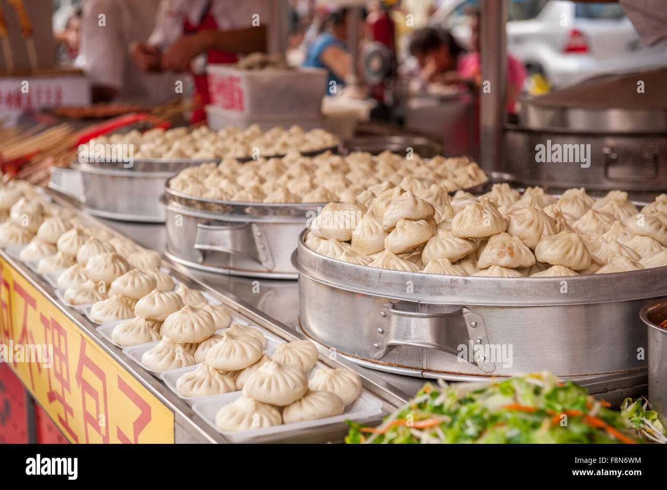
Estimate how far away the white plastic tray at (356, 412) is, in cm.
147.2
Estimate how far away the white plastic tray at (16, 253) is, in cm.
284.7
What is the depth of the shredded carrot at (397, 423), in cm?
115.5
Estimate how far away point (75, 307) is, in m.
2.221
